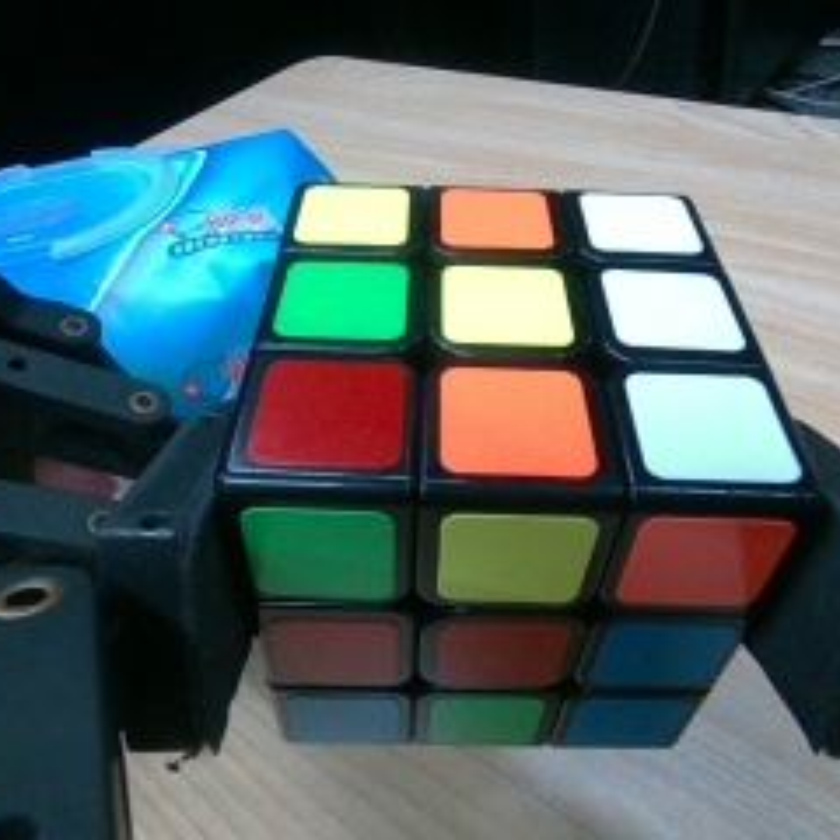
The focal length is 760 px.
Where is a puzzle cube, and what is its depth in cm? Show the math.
Position in the image: (519, 474)
Opposite edges: (229, 462), (810, 470)
Apparent size = √((810 - 229)² + (470 - 462)²) = 581 px
Actual size ≈ 5.7 cm
Distance from the camera = focal length × actual size / apparent size = 760 × 5.7 / 581 = 7.5 cm
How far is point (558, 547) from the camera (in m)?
0.08
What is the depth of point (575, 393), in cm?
8.0
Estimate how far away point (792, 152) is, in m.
0.36
